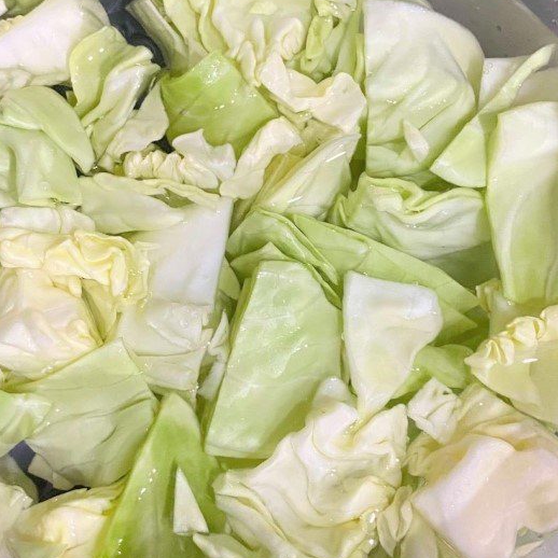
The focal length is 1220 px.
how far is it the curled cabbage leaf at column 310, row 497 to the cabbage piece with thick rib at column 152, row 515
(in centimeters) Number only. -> 4.5
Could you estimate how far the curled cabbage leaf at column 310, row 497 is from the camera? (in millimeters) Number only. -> 346
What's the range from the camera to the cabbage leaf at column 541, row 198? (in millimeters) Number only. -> 358
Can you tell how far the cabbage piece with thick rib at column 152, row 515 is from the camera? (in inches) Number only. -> 13.6
